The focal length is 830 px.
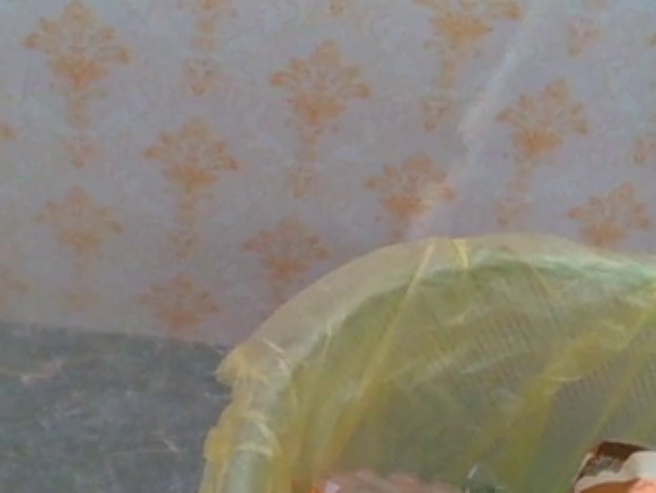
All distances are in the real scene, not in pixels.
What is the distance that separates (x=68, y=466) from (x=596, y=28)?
0.419 metres

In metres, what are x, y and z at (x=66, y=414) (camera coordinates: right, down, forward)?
(-0.180, 0.115, 0.552)

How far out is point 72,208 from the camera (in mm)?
555

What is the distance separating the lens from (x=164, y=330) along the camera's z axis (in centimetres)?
62.2

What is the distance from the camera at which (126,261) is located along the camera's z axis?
22.92 inches

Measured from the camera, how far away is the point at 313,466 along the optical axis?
11.10 inches

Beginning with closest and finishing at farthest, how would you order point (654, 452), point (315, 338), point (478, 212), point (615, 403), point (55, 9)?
point (315, 338) < point (654, 452) < point (615, 403) < point (55, 9) < point (478, 212)

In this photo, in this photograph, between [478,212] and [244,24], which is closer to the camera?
[244,24]

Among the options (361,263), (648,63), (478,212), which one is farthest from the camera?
(478,212)

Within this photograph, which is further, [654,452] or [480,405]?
[480,405]

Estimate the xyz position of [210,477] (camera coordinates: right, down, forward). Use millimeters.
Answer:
(-32, 63, 218)

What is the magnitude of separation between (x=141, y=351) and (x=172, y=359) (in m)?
0.024

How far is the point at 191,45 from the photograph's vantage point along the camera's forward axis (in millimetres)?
491

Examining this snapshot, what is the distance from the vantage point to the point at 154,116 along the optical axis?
517 mm

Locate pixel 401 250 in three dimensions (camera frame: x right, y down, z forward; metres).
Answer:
(0.025, 0.002, 0.282)

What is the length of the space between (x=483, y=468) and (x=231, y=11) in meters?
0.288

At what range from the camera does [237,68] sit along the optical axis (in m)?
0.500

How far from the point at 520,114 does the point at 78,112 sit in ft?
0.893

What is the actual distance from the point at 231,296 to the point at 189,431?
104mm

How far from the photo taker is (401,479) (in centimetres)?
31.0

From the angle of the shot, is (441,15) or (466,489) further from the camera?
(441,15)

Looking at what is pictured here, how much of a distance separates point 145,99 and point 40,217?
0.118 meters

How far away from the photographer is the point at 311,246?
1.905 ft
